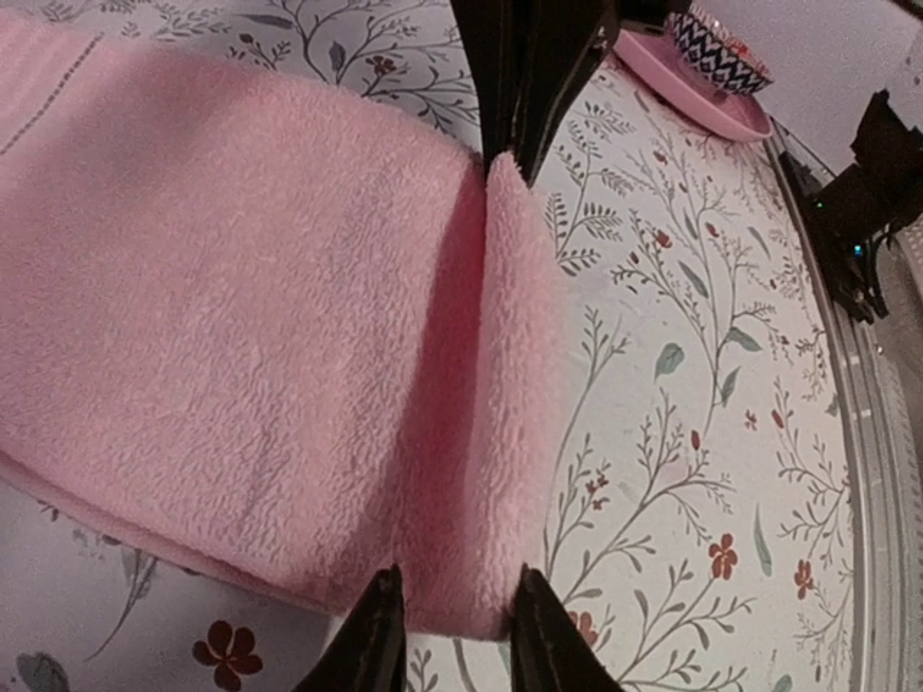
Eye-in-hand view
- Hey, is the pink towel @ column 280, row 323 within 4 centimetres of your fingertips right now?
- no
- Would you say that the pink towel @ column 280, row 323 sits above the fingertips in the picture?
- yes
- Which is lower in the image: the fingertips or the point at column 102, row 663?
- the point at column 102, row 663
